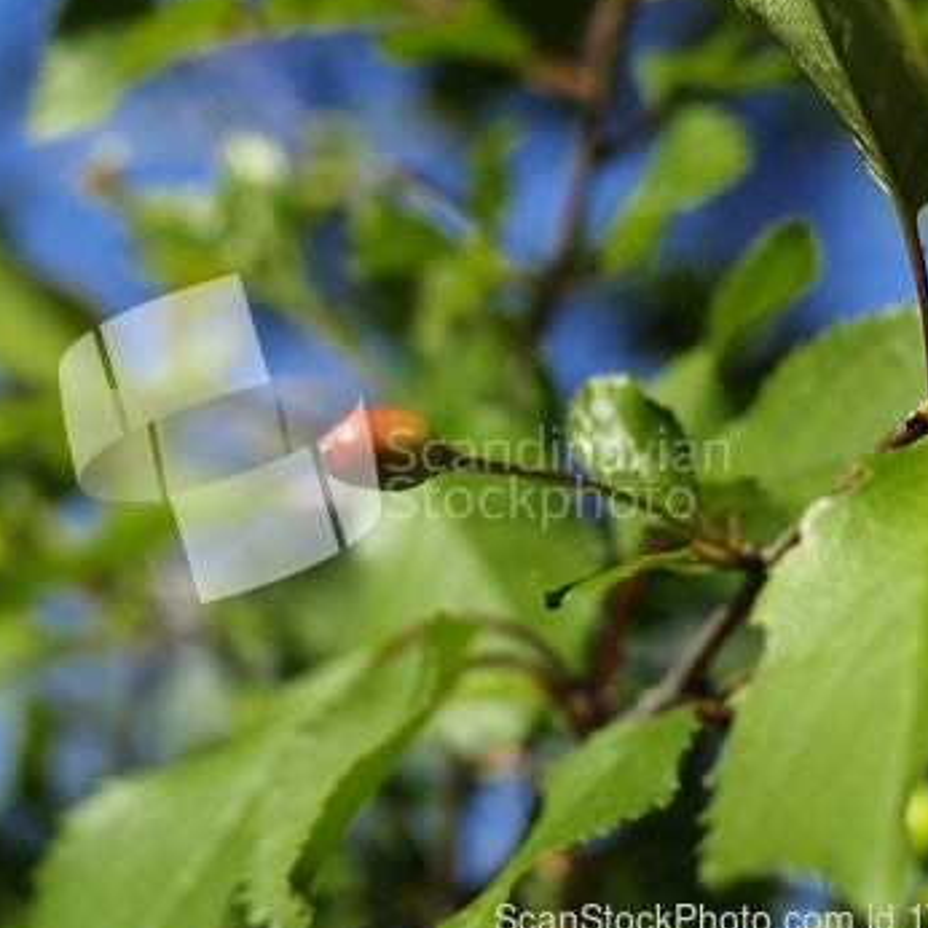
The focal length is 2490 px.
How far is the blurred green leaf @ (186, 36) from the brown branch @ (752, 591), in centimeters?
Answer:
12.8 cm
